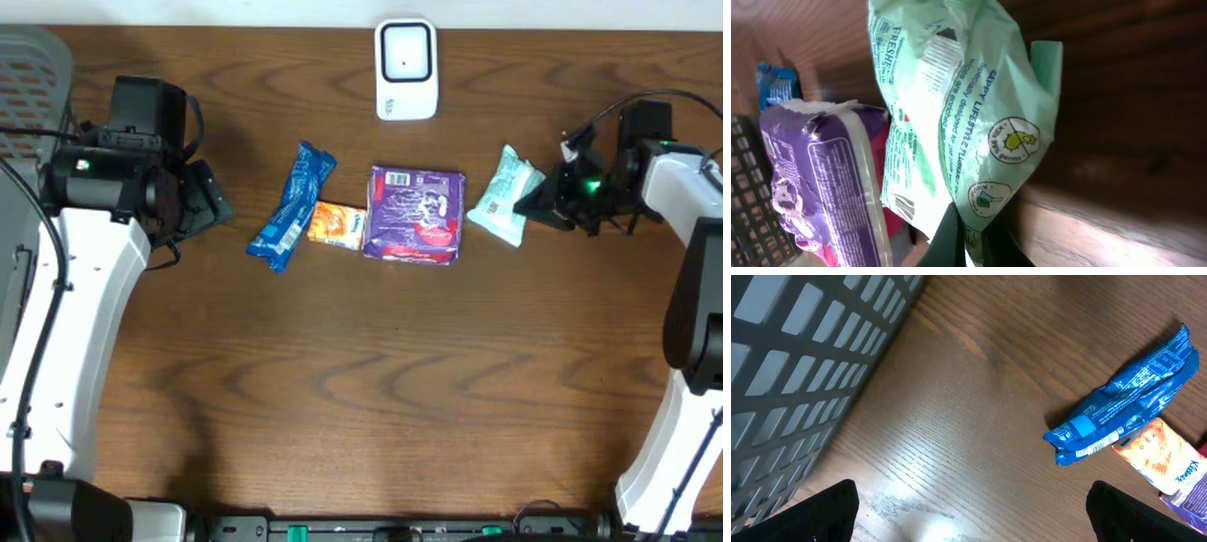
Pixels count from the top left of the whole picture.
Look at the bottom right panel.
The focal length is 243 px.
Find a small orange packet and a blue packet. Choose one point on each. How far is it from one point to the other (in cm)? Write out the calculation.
Small orange packet: pixel (1158, 453), depth ≈ 25.1 cm
Blue packet: pixel (1124, 402), depth ≈ 25.5 cm
Offset in the image plane ≈ 6.3 cm
Depth offset = 25.5 - 25.1 = 0.4 cm
Total distance = sqrt(offset in the image plane^2 + depth offset^2) = sqrt(6.3^2 + 0.4^2) = 6.3 cm
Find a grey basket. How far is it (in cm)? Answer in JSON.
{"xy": [798, 371], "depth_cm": 14.3}
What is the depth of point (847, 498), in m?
0.094
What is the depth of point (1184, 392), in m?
0.274
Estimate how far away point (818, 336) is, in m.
0.141
